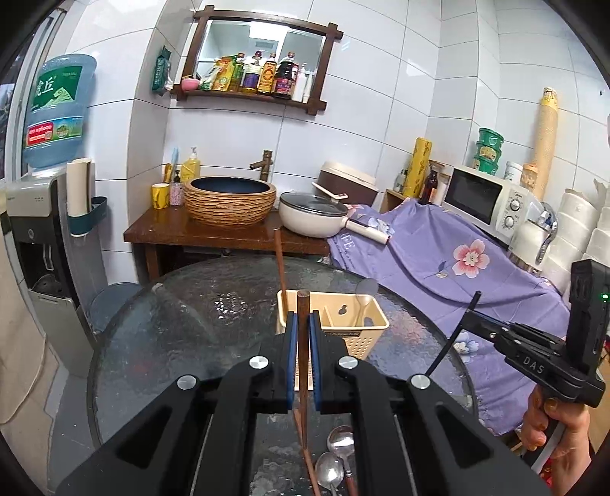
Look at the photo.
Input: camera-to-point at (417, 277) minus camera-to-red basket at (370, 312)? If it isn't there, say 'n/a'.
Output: n/a
Input: What's the camera's distance to the woven basin? If it isn't there, say 'n/a'.
Output: about 30.1 inches
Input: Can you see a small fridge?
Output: no
Input: The point at (382, 361) from the wooden counter at (214, 233), distance? If it isn't there, say 'n/a'.
Output: about 27.0 inches
